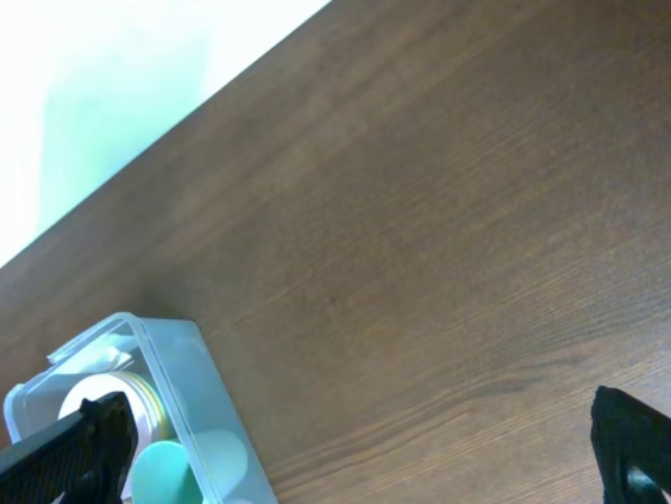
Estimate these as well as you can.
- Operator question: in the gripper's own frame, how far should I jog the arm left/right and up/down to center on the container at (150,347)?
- Move the gripper 7.1 in left and 6.8 in down.
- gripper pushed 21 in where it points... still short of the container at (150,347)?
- no
